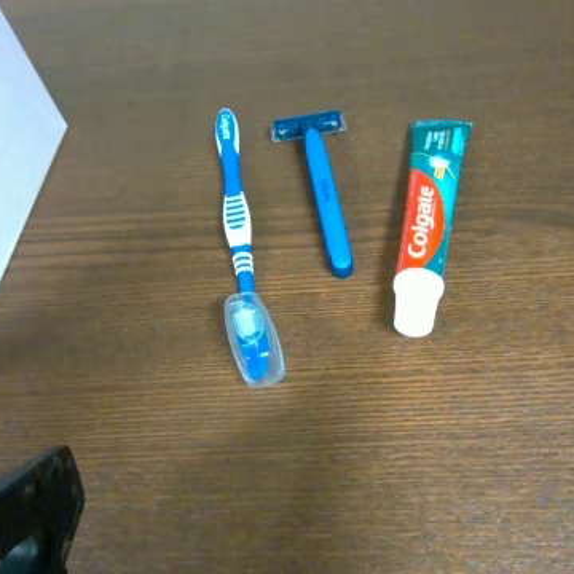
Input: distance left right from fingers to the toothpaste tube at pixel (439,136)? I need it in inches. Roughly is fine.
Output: It comes to 2 inches right.
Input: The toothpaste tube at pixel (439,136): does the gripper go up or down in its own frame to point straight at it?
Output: Go up.
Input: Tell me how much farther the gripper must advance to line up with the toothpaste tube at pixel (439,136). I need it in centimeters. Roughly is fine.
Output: Around 22 centimeters to go.
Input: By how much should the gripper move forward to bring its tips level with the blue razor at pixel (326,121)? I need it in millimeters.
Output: 243 millimeters more.
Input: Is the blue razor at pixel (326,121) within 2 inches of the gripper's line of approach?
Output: yes
